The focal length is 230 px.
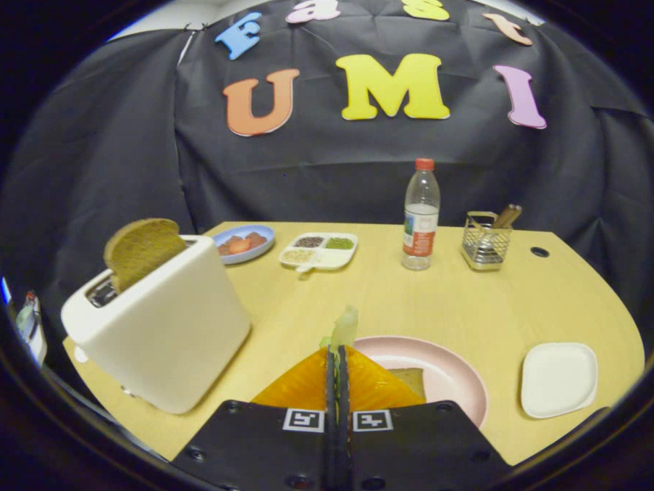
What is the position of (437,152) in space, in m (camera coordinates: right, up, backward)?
(0.350, 0.347, -0.639)

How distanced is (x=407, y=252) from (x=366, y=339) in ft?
0.794

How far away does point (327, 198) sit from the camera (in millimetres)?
796

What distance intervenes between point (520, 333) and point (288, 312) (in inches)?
14.17

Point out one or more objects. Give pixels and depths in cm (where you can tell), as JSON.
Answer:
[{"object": "plastic bottle", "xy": [421, 215], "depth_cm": 38.1}, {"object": "pink plate", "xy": [448, 374], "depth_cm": 18.5}, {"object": "pale green leaf", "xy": [345, 326]}, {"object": "wooden table", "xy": [441, 298], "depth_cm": 33.8}, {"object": "white toaster", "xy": [166, 328], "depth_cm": 17.2}, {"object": "wire holder", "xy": [485, 242]}]

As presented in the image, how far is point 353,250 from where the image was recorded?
0.513 meters

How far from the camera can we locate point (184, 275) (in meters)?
0.206

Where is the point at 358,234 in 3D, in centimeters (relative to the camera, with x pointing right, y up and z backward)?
(8.3, 3.3, -61.9)

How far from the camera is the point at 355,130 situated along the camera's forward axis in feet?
2.222

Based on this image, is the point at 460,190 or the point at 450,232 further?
the point at 460,190

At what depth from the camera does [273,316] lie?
1.123 ft

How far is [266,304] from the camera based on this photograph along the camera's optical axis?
0.371m

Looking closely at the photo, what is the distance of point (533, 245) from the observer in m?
0.458

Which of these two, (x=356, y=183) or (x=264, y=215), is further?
(x=264, y=215)

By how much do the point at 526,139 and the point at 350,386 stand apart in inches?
36.59

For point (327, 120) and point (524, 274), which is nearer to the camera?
point (524, 274)

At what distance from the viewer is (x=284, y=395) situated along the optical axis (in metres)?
0.082

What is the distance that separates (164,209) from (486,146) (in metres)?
1.244
